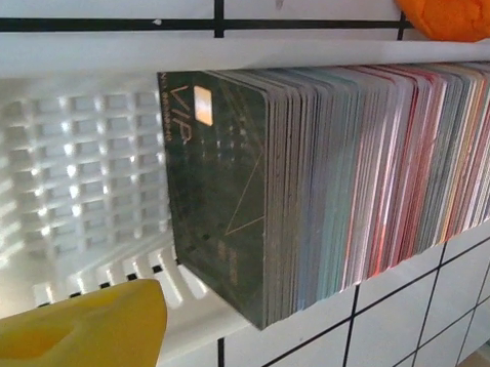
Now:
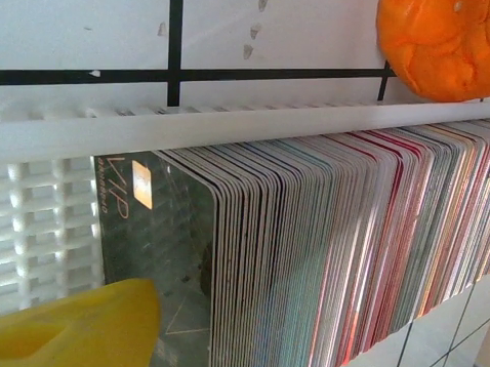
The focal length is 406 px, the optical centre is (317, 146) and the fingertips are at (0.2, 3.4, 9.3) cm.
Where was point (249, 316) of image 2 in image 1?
[294, 211]
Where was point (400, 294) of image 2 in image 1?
[422, 214]
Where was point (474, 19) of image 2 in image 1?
out of view
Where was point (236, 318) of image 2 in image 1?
[284, 210]
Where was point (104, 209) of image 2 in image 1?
[168, 137]
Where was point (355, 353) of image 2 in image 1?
[384, 265]
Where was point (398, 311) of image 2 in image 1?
[421, 231]
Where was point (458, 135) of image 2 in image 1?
[469, 70]
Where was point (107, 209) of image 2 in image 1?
[171, 137]
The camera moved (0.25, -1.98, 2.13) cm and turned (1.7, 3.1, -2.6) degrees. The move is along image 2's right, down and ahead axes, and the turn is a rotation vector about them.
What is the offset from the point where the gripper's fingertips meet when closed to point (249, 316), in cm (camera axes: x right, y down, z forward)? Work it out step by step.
Same point in image 1: (294, 211)
Lens distortion: small
Without the rotation = (294, 211) rotated by (-1.7, -3.1, 2.6) degrees = (268, 222)
Shift in y = 222 - 316 = -94 px
Pixels from centre = 222 - 146 = 76 px
Depth = (focal length · move down - pixels from centre · move ahead) / shift = (406 · (-1.98) - 76 · 2.13) / (-94) = (-803.88 - 161.88) / (-94) = -965.76 / (-94) = 10.3 cm
Right of the camera = (x - centre x) · depth / focal length = (249 - 317) · 10.3 / 406 = -1.7 cm
Down from the camera = (y - centre y) · depth / focal length = (316 - 146) · 10.3 / 406 = 4.3 cm
From the fingertips = (right, down, depth) - fingertips = (-1.7, 4.3, 10.3) - (0.2, 3.4, 9.3) = (-1.9, 0.9, 1.0) cm
Would closing now pinch that exact spot? maybe
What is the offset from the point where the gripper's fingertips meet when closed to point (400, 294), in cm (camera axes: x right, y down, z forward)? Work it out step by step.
Same point in image 1: (422, 214)
Lens distortion: small
Without the rotation = (422, 214) rotated by (-1.7, -3.1, 2.6) degrees = (396, 230)
Shift in y = 230 - 294 = -64 px
Pixels from centre = 230 - 146 = 84 px
Depth = (focal length · move down - pixels from centre · move ahead) / shift = (406 · (-1.98) - 84 · 2.13) / (-64) = (-803.88 - 178.92) / (-64) = -982.8 / (-64) = 15.4 cm
Right of the camera = (x - centre x) · depth / focal length = (400 - 317) · 15.4 / 406 = 3.1 cm
Down from the camera = (y - centre y) · depth / focal length = (294 - 146) · 15.4 / 406 = 5.6 cm
From the fingertips = (right, down, depth) - fingertips = (3.1, 5.6, 15.4) - (0.2, 3.4, 9.3) = (2.9, 2.2, 6.1) cm
Would closing now pinch that exact spot? no
